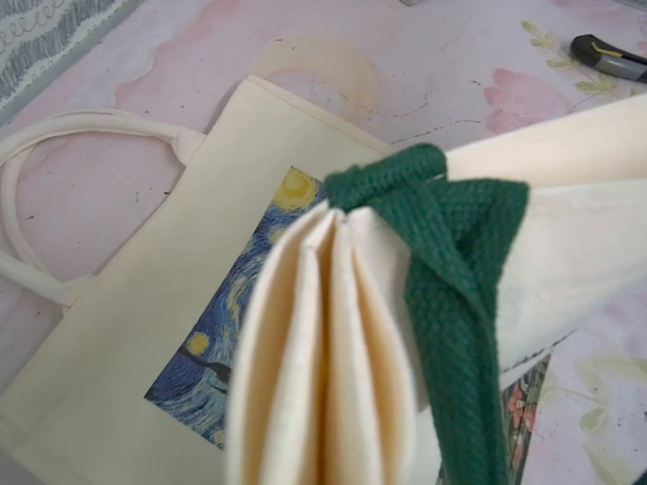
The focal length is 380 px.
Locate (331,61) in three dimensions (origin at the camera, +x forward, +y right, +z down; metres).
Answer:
(0.458, 0.010, -0.206)

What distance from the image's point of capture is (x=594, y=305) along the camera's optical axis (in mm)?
108

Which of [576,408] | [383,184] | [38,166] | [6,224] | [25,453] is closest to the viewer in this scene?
[383,184]

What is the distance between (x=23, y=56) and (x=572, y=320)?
1.830ft

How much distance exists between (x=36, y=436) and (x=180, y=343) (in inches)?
4.49

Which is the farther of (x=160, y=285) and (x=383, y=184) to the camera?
(x=160, y=285)

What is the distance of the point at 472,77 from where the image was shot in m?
0.458

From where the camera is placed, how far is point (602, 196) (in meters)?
0.092

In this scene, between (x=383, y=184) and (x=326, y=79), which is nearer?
(x=383, y=184)

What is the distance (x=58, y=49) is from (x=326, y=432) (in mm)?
558

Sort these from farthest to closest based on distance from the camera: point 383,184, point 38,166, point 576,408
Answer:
1. point 38,166
2. point 576,408
3. point 383,184

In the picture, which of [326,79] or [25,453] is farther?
[326,79]

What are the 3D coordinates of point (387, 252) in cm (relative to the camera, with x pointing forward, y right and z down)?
(8.2, 1.4, 0.2)

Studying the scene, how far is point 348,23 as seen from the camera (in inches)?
19.12

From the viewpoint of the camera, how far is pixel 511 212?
80 mm

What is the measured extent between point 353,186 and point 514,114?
1.411 feet

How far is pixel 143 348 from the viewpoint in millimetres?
312

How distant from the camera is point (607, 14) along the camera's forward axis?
0.516 meters

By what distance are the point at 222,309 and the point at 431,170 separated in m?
0.275

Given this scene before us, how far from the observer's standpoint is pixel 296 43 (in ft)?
1.531

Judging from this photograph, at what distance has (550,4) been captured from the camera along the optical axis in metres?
0.519

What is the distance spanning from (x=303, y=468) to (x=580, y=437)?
0.334 m

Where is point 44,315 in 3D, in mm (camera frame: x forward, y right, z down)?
(328, -237, 57)
